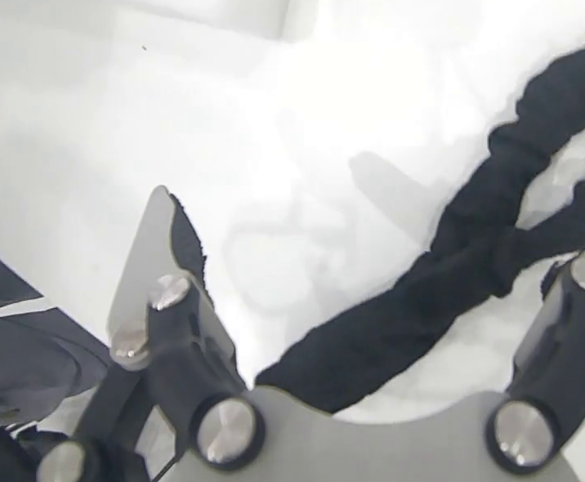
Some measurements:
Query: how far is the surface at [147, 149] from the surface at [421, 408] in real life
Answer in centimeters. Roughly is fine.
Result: Around 22 centimeters
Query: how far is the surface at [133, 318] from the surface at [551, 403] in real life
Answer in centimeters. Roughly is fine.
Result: Around 8 centimeters
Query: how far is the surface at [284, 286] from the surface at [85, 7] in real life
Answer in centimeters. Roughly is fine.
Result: Around 21 centimeters
